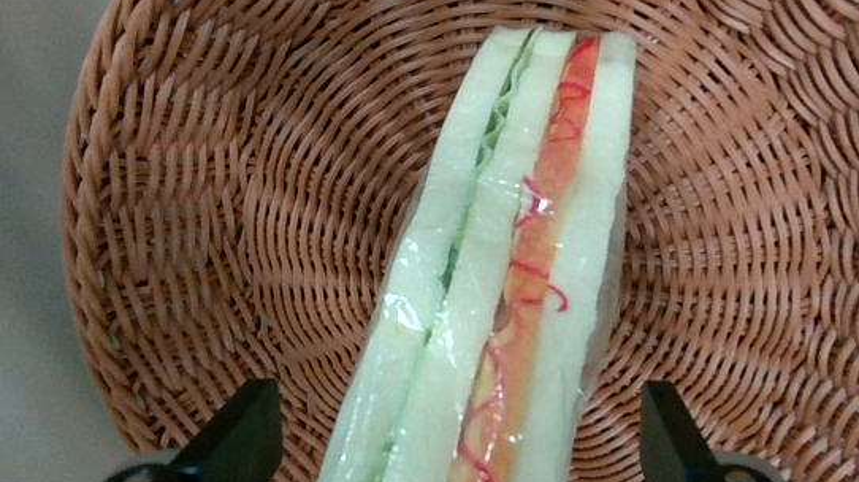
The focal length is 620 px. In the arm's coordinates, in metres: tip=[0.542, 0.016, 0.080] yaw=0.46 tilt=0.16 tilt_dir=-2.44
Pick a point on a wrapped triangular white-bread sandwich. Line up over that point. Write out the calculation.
Wrapped triangular white-bread sandwich: pixel (493, 327)
Going straight down, the gripper lands at: (465, 389)
Gap right in the image ≈ 0.012 m
Gap up in the image ≈ 0.027 m
Image right, in the arm's axes = (cos(yaw), sin(yaw)) = (cos(0.46), sin(0.46)) = (0.896, 0.444)
Image up, in the arm's axes = (-sin(yaw), cos(yaw)) = (-0.444, 0.896)
Move = gap right × image right + gap up × image up = 0.012 × (0.896, 0.444) + 0.027 × (-0.444, 0.896) = (-0.001, 0.030) m
Goal = tip + move = (0.542, 0.016) + (-0.001, 0.030) = (0.541, 0.046) m
Length of the move = √((-0.001)² + 0.030²) = 0.030 m
Lined up to begin with (within 0.02 m)? 0.030 ≥ 0.02, so no
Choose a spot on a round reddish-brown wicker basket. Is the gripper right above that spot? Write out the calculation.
Round reddish-brown wicker basket: pixel (793, 168)
Going straight down, the gripper lands at: (465, 389)
Gap right in the image ≈ 0.097 m
Gap up in the image ≈ 0.050 m
Image right, in the arm's axes = (cos(yaw), sin(yaw)) = (cos(0.46), sin(0.46)) = (0.896, 0.444)
Image up, in the arm's axes = (-sin(yaw), cos(yaw)) = (-0.444, 0.896)
Move = gap right × image right + gap up × image up = 0.097 × (0.896, 0.444) + 0.050 × (-0.444, 0.896) = (0.065, 0.088) m
Goal = tip + move = (0.542, 0.016) + (0.065, 0.088) = (0.607, 0.104) m
Length of the move = √(0.065² + 0.088²) = 0.109 m
Lined up (within 0.02 m)? 0.109 ≥ 0.02, so no
